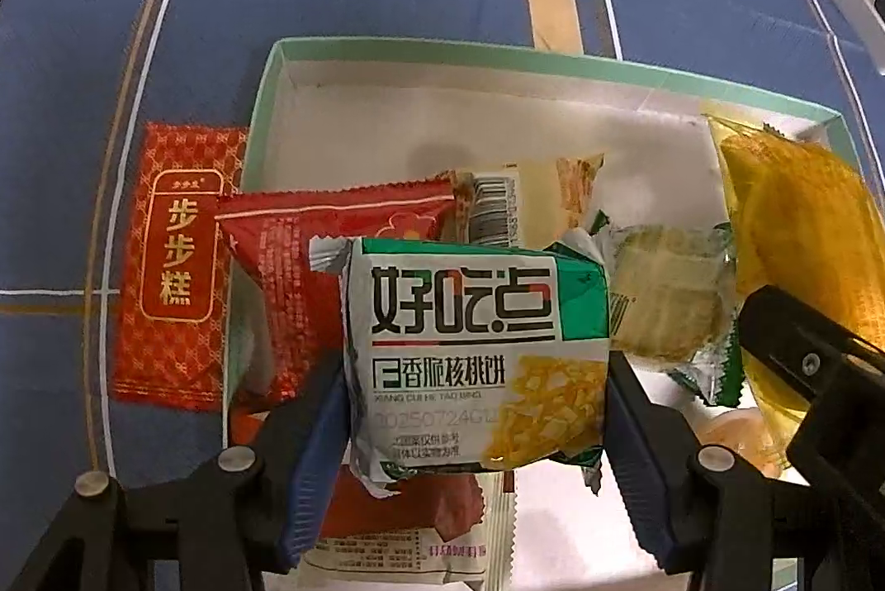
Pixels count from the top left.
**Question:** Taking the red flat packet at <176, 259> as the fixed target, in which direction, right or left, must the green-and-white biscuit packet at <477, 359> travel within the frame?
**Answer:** left

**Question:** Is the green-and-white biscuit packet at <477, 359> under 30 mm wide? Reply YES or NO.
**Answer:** NO

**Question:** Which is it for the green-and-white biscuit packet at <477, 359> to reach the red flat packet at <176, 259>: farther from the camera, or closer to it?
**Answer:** farther

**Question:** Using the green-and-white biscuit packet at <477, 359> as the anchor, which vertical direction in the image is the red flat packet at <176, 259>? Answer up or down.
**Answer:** up

